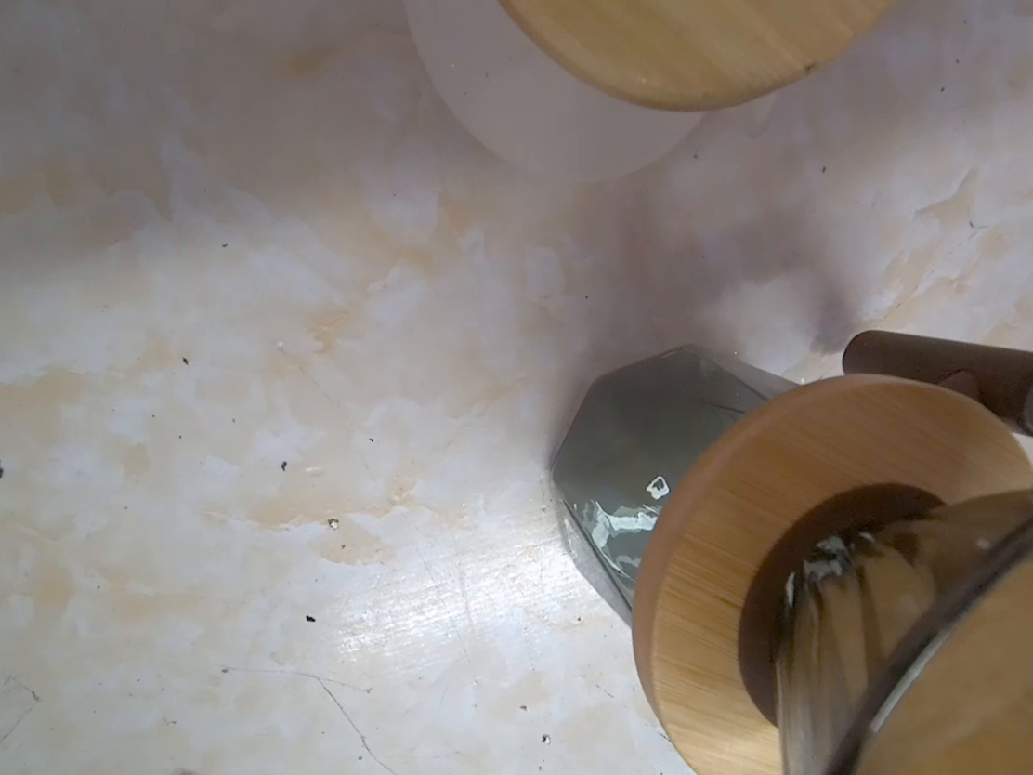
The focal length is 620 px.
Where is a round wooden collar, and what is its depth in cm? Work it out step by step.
Location: (851, 452)
Opposite edges: (665, 729), (933, 385)
Span in the image = √((933 − 665)² + (729 − 385)²) = 436 px
Actual span ≈ 9.0 cm
Distance from the camera = focal length × actual span ÷ span in the image = 620 × 9.0 ÷ 436 = 12.8 cm
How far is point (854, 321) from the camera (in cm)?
24.1
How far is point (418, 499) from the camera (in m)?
0.23
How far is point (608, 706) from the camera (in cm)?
26.6
